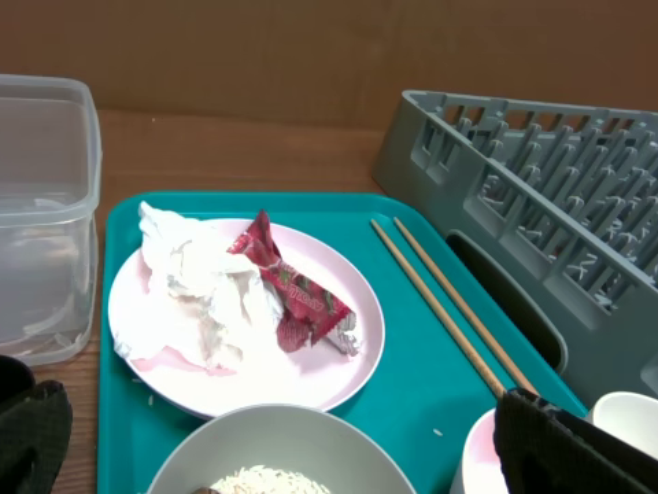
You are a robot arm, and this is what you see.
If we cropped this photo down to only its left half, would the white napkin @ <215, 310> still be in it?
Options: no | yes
yes
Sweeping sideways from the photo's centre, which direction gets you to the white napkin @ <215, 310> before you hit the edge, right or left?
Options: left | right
left
